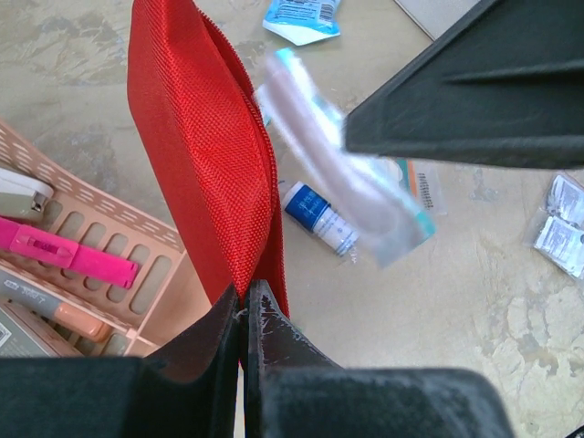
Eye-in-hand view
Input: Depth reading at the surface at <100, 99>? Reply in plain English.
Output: Roughly 408 mm from the viewpoint.
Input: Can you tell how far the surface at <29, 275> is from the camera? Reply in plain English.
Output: Roughly 300 mm from the viewpoint.
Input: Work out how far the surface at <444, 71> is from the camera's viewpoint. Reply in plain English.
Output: It's roughly 125 mm from the lens.
